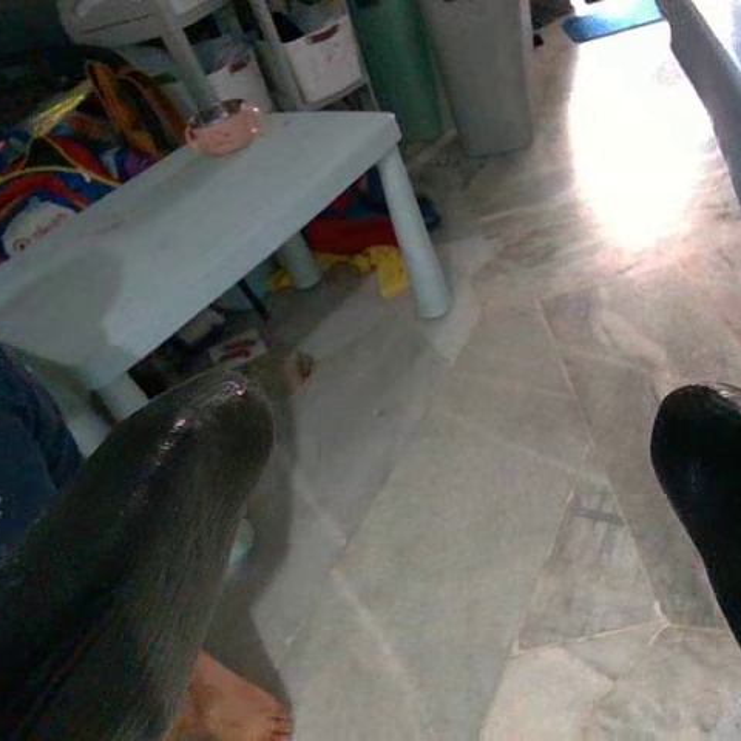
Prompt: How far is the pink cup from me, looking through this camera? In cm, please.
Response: 119.1 cm

